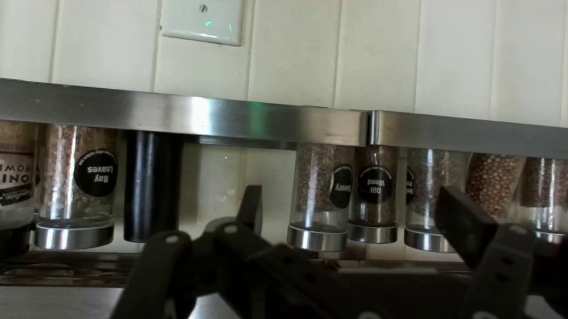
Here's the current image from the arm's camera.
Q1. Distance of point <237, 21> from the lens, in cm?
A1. 29.6

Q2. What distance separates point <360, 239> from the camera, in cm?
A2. 26.7

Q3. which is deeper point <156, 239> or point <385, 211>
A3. point <385, 211>

